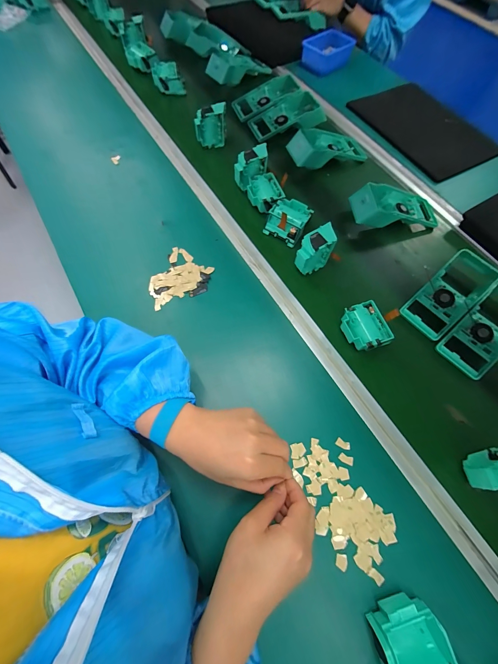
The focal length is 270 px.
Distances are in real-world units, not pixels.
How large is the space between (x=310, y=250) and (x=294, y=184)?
9.17 inches

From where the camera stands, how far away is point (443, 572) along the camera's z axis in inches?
13.71

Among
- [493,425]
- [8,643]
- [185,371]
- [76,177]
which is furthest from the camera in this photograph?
[76,177]

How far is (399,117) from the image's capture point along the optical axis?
0.77 metres

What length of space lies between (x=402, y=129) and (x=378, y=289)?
1.837 ft

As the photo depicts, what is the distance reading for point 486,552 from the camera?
1.179 ft

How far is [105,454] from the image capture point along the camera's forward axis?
264 millimetres

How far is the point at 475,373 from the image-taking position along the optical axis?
0.45 m

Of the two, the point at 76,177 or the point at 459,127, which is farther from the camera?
the point at 459,127

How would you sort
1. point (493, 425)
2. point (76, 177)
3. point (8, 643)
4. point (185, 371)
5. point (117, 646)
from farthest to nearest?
point (76, 177)
point (493, 425)
point (185, 371)
point (117, 646)
point (8, 643)

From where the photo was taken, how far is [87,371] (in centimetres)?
32.2

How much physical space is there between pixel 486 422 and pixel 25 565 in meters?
0.57

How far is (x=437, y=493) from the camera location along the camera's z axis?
0.38m

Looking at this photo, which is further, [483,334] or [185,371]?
[483,334]

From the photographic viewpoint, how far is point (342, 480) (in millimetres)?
384

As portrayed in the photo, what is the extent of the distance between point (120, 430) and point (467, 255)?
0.64m

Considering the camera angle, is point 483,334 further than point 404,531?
Yes

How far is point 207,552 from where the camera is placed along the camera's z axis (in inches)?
13.66

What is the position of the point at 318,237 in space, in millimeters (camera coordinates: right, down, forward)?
(120, -164, 471)

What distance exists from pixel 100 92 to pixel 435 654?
4.312 feet

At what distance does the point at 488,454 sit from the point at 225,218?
60.4 centimetres

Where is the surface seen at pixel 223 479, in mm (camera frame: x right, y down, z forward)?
(-26, 154, 284)

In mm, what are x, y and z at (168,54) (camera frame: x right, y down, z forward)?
(-246, -849, 833)
